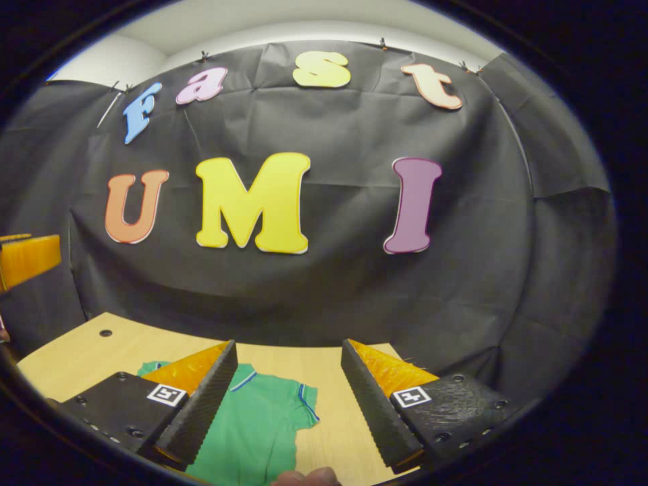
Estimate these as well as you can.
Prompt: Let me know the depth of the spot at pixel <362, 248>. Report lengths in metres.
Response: 0.589

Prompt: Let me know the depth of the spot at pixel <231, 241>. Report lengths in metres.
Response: 0.582

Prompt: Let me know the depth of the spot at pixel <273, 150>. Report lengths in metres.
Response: 0.558

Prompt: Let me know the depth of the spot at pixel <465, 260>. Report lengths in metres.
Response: 0.587

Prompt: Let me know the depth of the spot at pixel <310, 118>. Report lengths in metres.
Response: 0.557

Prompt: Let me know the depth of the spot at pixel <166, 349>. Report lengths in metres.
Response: 0.436

